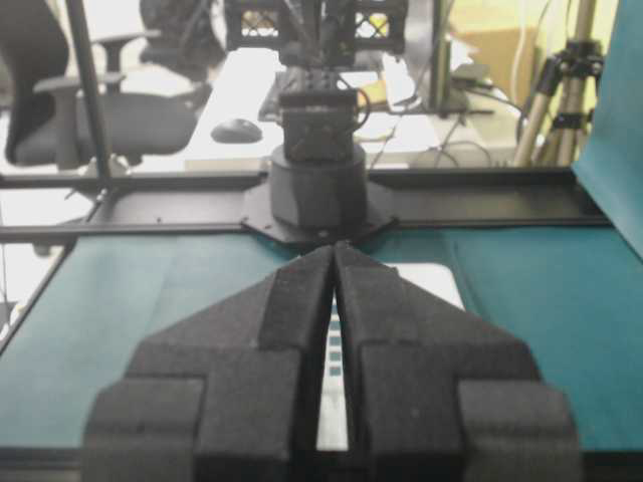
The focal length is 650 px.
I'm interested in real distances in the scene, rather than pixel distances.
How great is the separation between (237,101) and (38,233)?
0.56 m

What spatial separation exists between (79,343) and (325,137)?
307 millimetres

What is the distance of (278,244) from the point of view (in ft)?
2.28

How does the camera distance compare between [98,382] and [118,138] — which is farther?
[118,138]

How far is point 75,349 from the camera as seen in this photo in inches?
22.96

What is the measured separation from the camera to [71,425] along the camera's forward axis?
0.50 metres

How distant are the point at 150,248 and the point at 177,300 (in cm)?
10.9

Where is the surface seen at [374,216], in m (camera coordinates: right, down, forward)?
(0.064, -0.038, 0.734)

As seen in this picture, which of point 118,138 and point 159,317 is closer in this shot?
point 159,317

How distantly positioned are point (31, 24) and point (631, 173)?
1.39 metres

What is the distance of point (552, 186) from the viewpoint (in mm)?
876

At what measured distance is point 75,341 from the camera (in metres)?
0.59

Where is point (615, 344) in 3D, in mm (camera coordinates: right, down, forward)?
(265, 84, 580)

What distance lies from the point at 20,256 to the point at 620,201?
67.9 centimetres

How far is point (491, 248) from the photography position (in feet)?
2.39

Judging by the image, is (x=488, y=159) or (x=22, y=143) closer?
(x=488, y=159)

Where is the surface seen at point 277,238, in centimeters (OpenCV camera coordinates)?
(-4.2, -1.3, 68.6)

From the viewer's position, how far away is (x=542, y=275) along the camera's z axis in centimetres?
68.1

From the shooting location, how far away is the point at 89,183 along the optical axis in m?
0.83

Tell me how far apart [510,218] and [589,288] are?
154mm

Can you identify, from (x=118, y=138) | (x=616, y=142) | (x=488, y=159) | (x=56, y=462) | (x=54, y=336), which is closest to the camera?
(x=56, y=462)

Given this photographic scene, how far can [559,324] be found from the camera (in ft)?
1.99

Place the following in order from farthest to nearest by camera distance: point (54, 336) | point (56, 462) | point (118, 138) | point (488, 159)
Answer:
point (118, 138) → point (488, 159) → point (54, 336) → point (56, 462)
